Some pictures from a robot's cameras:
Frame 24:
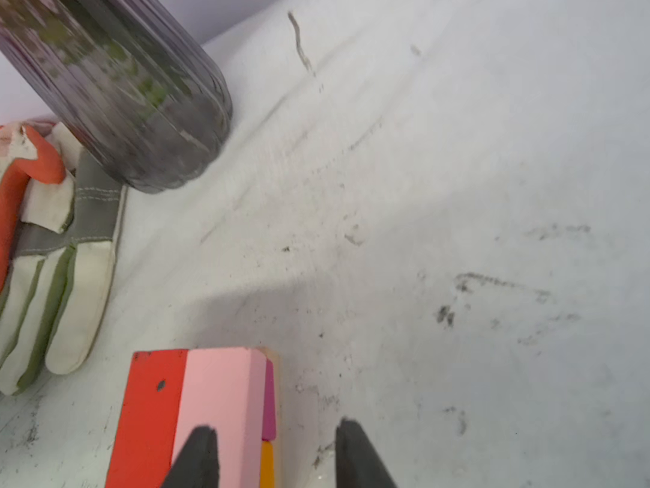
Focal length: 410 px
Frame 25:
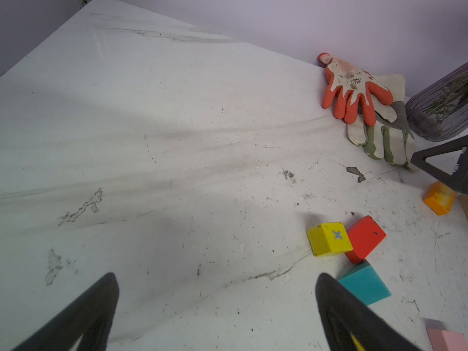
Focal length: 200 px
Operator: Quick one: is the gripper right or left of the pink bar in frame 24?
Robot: Right
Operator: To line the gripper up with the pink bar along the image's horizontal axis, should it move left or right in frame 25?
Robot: Right
